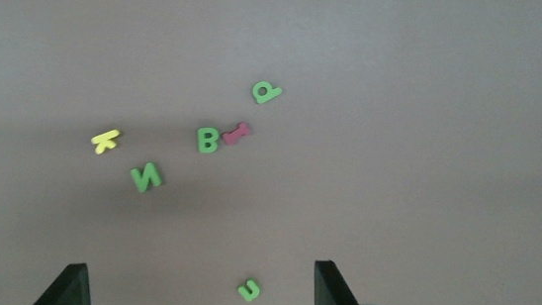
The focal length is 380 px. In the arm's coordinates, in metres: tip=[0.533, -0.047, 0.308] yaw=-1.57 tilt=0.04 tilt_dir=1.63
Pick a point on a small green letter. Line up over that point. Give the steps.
Small green letter: at (207, 134)
Where the gripper would land: (226, 146)
Error right in the picture ≈ -0.023 m
Error up in the picture ≈ 0.016 m
Picture right, in the arm's axes = (cos(yaw), sin(yaw)) = (cos(-1.57), sin(-1.57)) = (0.001, -1.000)
Picture up, in the arm's axes = (-sin(yaw), cos(yaw)) = (1.000, 0.001)
Move = error right × picture right + error up × picture up = -0.023 × (0.001, -1.000) + 0.016 × (1.000, 0.001) = (0.016, 0.023) m
Target = tip + move = (0.533, -0.047) + (0.016, 0.023) = (0.549, -0.024) m
Length of the move = √(0.016² + 0.023²) = 0.028 m
Lined up already (within 0.02 m)? 0.028 ≥ 0.02, so no
